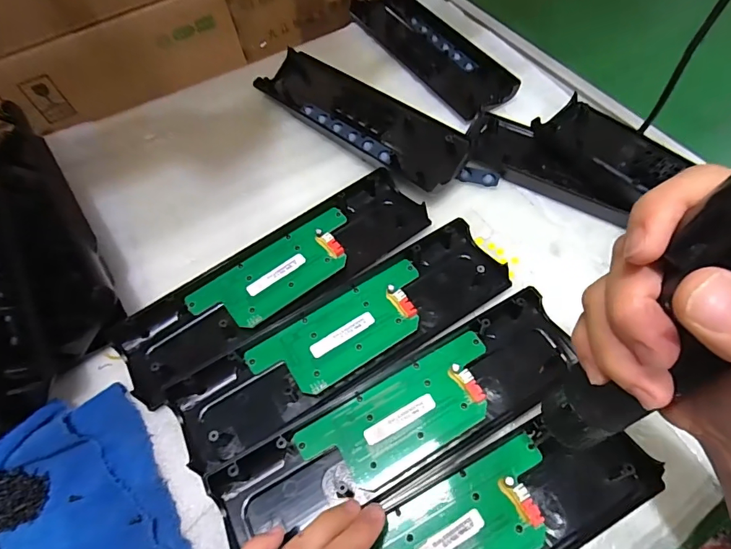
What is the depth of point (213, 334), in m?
0.34
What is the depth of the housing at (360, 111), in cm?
43.3
